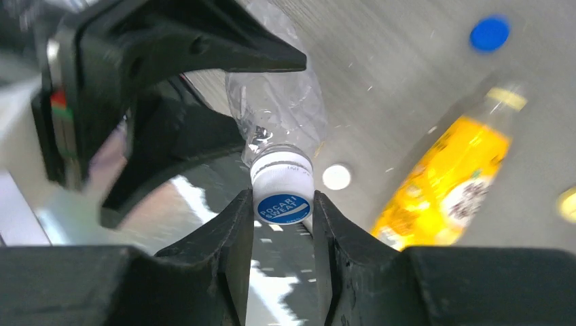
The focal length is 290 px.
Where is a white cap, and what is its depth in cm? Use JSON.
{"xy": [280, 171], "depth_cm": 13.4}
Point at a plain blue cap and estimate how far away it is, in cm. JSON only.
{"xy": [490, 32], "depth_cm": 26.7}
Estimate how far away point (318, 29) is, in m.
0.339
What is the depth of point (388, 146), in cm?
33.1
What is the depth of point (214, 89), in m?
0.407
